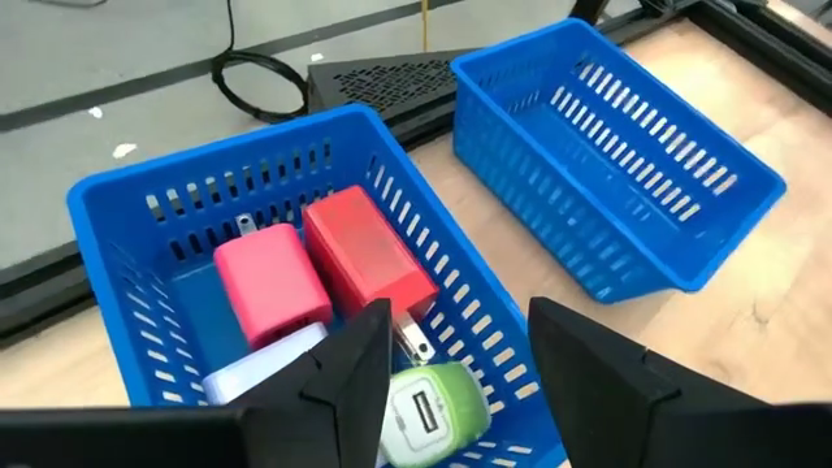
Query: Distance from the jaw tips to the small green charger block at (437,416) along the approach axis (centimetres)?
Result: 0.8 centimetres.
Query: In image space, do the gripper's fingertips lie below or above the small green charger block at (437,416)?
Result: Above.
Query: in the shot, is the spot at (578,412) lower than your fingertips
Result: Yes.
